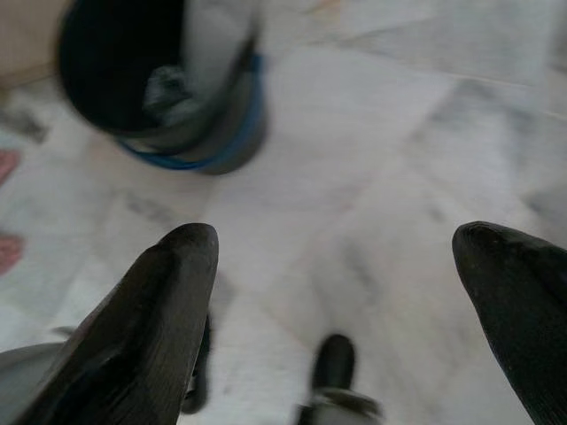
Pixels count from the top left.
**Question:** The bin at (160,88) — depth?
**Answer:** 67.8 cm

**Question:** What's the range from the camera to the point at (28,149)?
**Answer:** 83.2 cm

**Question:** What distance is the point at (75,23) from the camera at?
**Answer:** 50.4 cm

